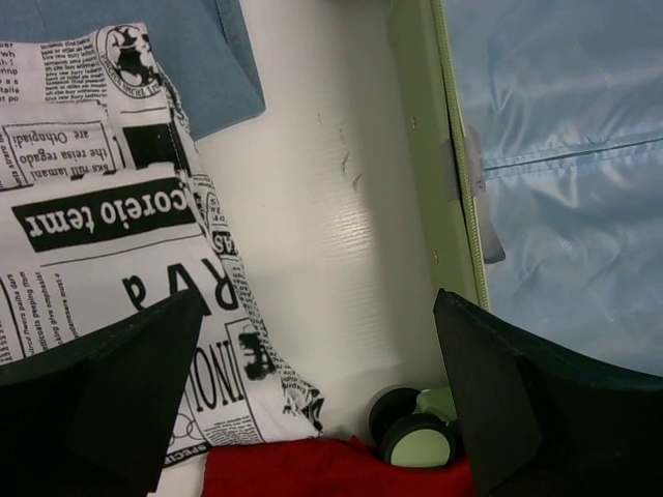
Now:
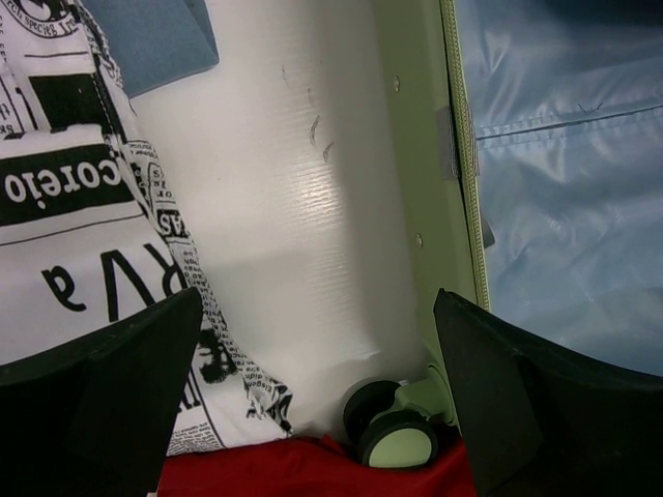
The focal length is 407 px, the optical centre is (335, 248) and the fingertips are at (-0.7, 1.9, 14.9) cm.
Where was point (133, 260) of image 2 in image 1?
[193, 272]
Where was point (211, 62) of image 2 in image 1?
[259, 110]
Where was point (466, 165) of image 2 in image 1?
[465, 186]
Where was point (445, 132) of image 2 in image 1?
[448, 160]
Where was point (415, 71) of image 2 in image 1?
[425, 111]
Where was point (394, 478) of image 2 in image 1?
[416, 477]
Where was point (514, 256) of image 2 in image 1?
[527, 273]
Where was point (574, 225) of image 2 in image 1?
[585, 246]
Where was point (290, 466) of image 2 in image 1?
[321, 461]
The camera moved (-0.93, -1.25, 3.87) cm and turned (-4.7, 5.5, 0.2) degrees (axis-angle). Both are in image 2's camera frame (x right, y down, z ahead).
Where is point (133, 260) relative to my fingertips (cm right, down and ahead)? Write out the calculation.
In image 1: (193, 272)
Lens distortion: small
With the camera's turn undone = (193, 272) rotated by (4.7, -5.5, -0.2) degrees = (148, 239)
Parallax in y = 239 − 260 = -21 px
Pixels from centre = 239 − 248 = -9 px
Depth = (focal length × move down − pixels from centre × move ahead) ÷ parallax = (407 × (-1.25) − (-9) × 3.87) ÷ (-21) = (-508.75 − (-34.83)) ÷ (-21) = -473.92 ÷ (-21) = 22.6 cm
Right of the camera = (x − centre x) × depth ÷ focal length = (133 − 335) × 22.6 ÷ 407 = -11.2 cm
Down from the camera = (y − centre y) × depth ÷ focal length = (260 − 248) × 22.6 ÷ 407 = 0.7 cm
Offset = (right, down, depth) − fingertips = (-11.2, 0.7, 22.6) − (-0.7, 1.9, 14.9) = (-10.5, -1.2, 7.7) cm
Between the fingers? no
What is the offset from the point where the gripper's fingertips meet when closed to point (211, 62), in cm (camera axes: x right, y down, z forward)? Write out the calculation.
In image 1: (259, 110)
Lens distortion: small
With the camera's turn undone = (259, 110) rotated by (4.7, -5.5, -0.2) degrees = (214, 68)
Parallax in y = 68 − 62 = 6 px, too small to triangulate
Depth ≈ 24.9 cm
Right of the camera = (x − centre x) × depth ÷ focal length = (211 − 335) × 24.9 ÷ 407 = -7.6 cm
Down from the camera = (y − centre y) × depth ÷ focal length = (62 − 248) × 24.9 ÷ 407 = -11.4 cm
Offset = (right, down, depth) − fingertips = (-7.6, -11.4, 24.9) − (-0.7, 1.9, 14.9) = (-6.9, -13.3, 10.0) cm
Between the fingers? no
